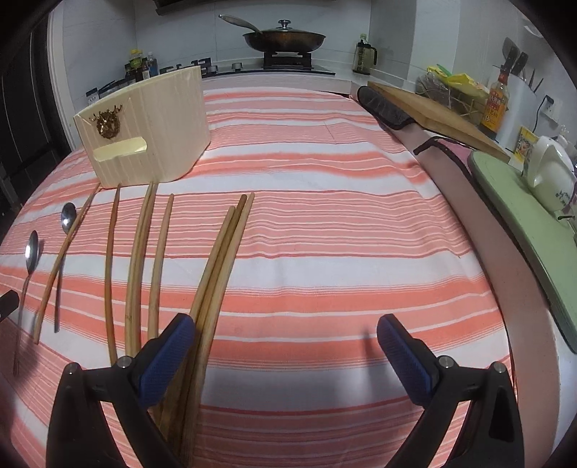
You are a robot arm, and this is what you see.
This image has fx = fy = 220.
Can you tell how far pixel (312, 319) is from the camera? Round it. Write numbers in words. -> Fourteen centimetres
Would you say pixel (333, 352) or pixel (180, 318) is farther from the camera? -> Pixel (333, 352)
distance from camera to pixel (196, 308)? Round it. Write numbers in words. -> Fourteen centimetres
So how far away from us is pixel (207, 203) in this picture? Round it. Write numbers in words. -> Twenty centimetres
Between pixel (199, 392) and pixel (196, 308), how far is it? Round it. Write numbers in words. -> Six centimetres
